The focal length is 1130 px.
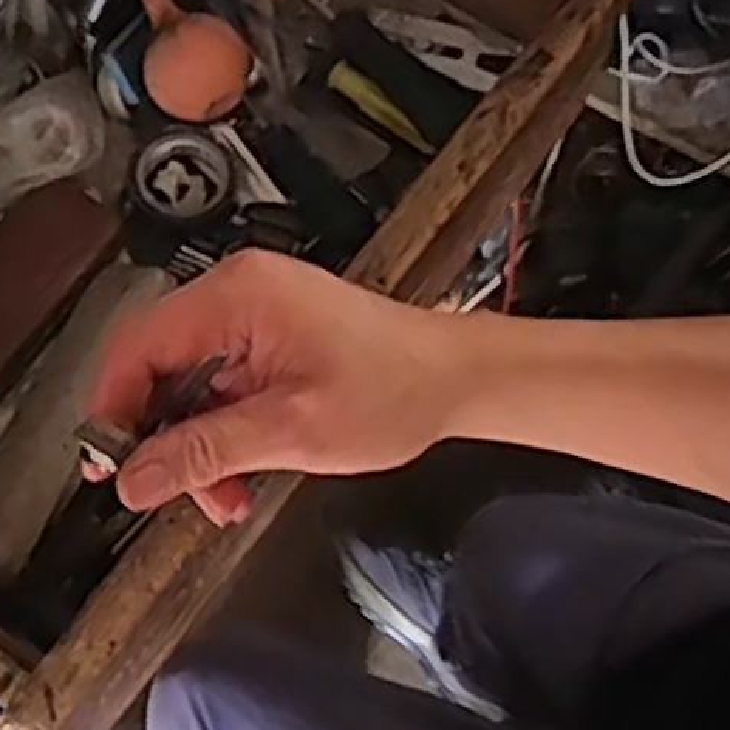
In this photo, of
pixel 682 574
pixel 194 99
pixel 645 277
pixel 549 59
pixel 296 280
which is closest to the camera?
pixel 296 280

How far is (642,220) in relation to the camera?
104.2 centimetres

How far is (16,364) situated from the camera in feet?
1.674

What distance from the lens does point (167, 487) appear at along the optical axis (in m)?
0.363

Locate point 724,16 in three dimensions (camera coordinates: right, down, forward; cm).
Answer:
(23.8, -23.2, 77.0)

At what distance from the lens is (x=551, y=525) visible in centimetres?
66.0

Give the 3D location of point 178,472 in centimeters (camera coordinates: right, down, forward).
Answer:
(-6.0, 3.5, 36.3)

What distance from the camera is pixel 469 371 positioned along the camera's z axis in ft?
1.272

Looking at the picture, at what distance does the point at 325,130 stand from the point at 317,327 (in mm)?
219

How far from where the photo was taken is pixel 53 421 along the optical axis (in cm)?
47.5

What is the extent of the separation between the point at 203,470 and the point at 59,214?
0.221 metres

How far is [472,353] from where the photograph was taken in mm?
392

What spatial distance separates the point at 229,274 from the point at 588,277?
0.773m

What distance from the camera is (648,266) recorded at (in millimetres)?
1073

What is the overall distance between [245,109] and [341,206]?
0.269ft

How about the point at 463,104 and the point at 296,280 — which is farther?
the point at 463,104

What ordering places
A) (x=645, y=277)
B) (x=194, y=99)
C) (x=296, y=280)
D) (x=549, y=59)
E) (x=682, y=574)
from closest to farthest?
(x=296, y=280) < (x=549, y=59) < (x=194, y=99) < (x=682, y=574) < (x=645, y=277)

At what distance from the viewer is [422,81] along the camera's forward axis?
56.3 cm

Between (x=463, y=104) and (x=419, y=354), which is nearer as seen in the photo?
(x=419, y=354)

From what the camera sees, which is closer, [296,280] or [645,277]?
[296,280]

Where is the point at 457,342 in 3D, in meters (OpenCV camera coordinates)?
(0.032, -0.008, 0.394)

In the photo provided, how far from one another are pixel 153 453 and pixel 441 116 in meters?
0.277

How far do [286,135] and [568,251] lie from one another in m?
0.566
